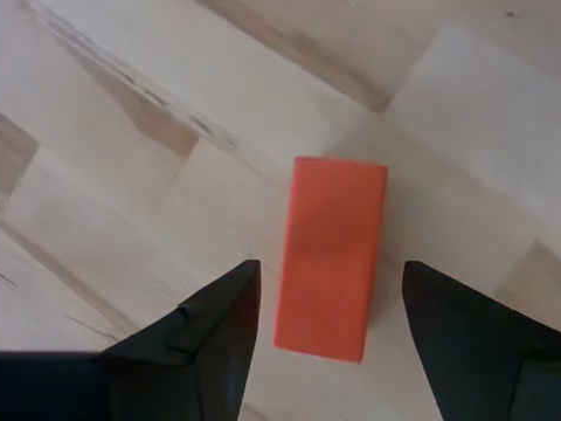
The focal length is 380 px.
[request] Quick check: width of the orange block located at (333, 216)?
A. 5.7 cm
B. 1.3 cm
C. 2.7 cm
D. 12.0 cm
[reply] C
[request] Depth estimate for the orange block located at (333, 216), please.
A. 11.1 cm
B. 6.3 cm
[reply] A
